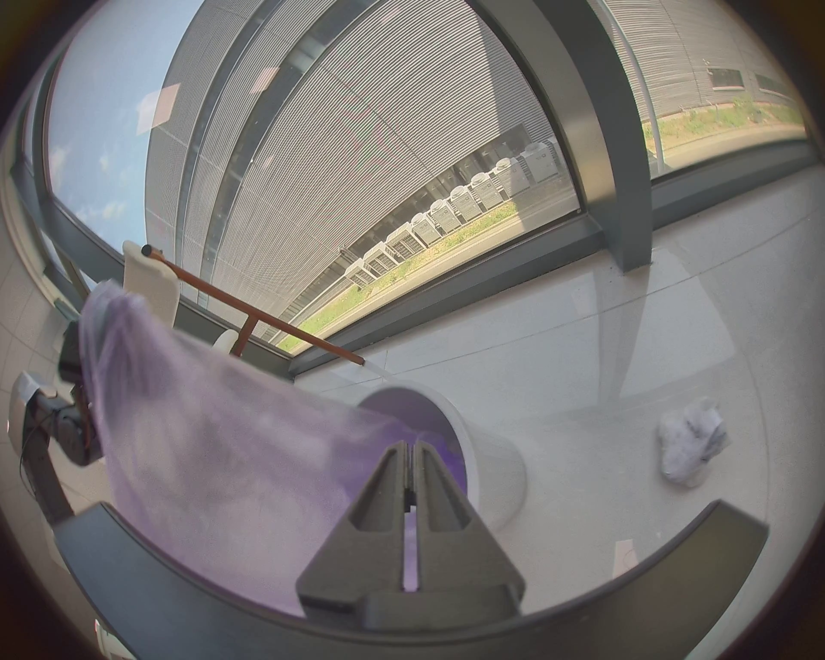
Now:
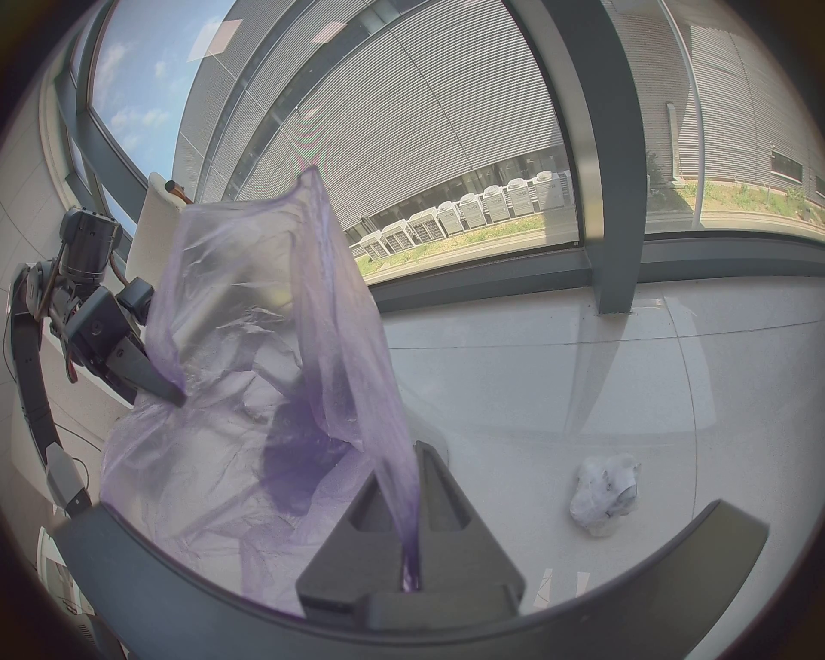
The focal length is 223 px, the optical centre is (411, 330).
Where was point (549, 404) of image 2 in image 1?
[609, 375]
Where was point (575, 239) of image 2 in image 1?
[575, 207]
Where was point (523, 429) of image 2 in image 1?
[591, 409]
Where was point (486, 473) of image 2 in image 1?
[567, 466]
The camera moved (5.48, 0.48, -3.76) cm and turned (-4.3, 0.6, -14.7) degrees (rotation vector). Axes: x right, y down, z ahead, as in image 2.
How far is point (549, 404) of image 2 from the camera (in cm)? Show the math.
Same point in image 1: (609, 375)
Lens distortion: too large to triangulate
Estimated depth ≈ 32.6 cm
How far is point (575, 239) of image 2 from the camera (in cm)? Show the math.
Same point in image 1: (575, 207)
Lens distortion: too large to triangulate
Estimated depth ≈ 39.6 cm
